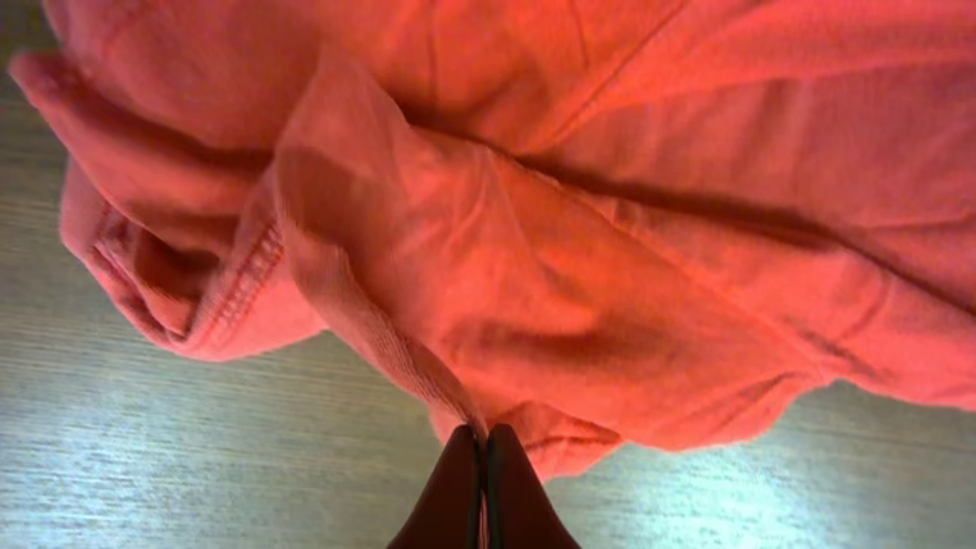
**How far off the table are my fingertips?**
The tips are 100 mm up.

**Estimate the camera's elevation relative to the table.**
The camera is at 189 mm.

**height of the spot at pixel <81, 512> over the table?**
Its height is 0 mm.

